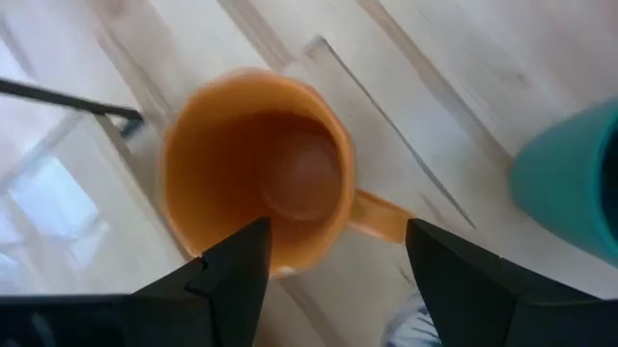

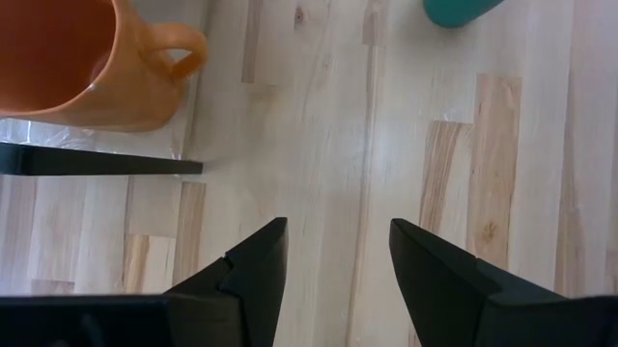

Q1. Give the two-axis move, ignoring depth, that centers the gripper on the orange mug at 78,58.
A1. You'd go 17.5 cm left and 5.9 cm up.

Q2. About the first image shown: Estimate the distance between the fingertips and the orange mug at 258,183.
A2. The orange mug at 258,183 is 12.2 cm away.

